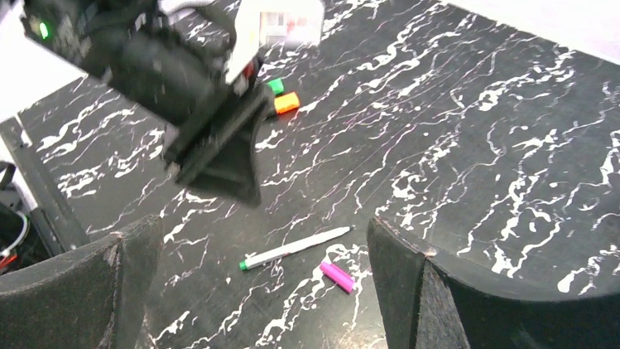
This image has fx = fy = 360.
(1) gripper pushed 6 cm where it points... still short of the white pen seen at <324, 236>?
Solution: yes
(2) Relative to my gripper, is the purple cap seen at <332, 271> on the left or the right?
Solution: right
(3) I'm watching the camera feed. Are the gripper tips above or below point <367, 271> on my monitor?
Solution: above
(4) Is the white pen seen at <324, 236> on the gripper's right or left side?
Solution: right
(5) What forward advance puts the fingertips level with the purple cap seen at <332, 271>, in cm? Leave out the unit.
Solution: 8.7
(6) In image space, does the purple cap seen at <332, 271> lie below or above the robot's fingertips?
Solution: below
